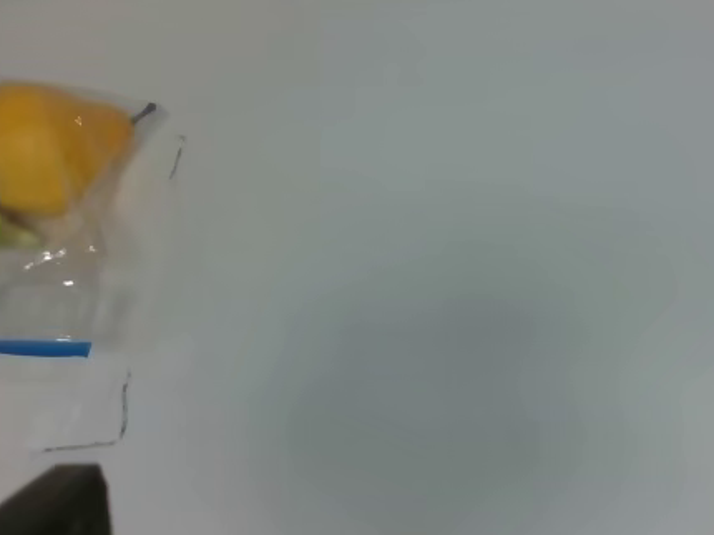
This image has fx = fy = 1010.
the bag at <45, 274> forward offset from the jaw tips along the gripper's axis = 0.37 metres
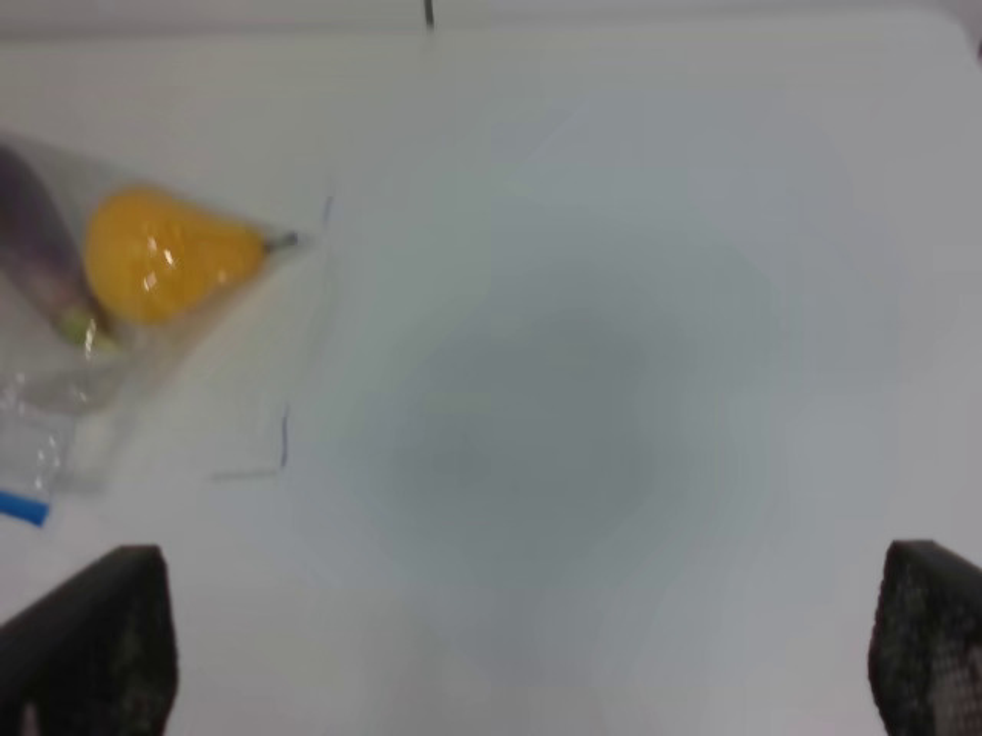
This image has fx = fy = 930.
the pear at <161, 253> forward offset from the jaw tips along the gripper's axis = 0.37 metres
